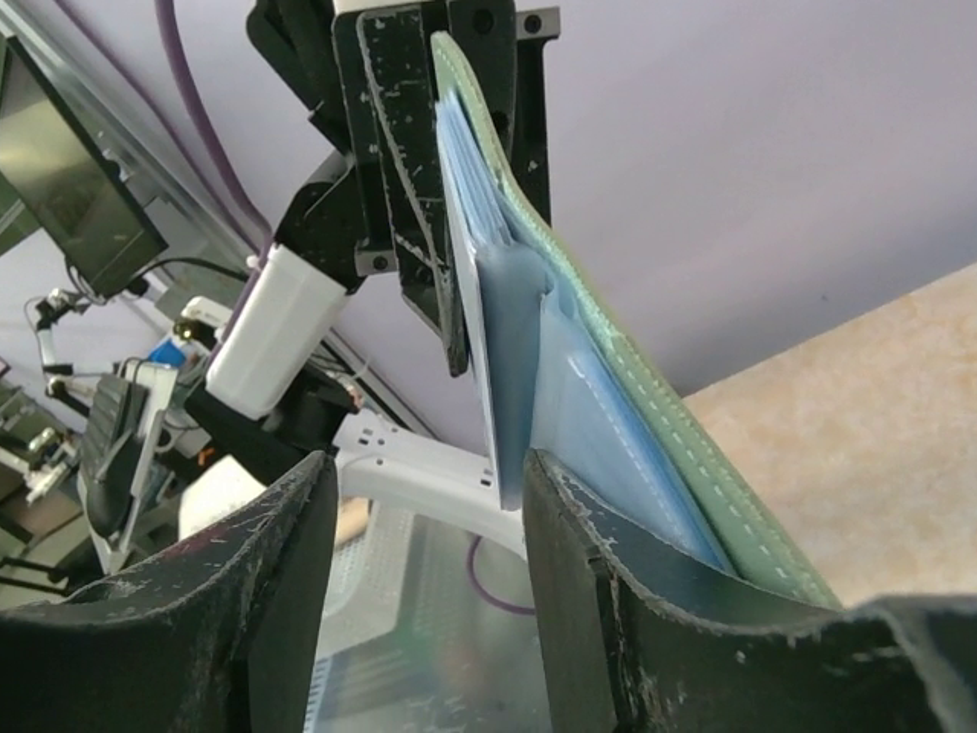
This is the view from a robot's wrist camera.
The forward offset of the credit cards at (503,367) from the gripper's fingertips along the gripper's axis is 1.1 cm.
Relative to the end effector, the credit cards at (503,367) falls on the right.
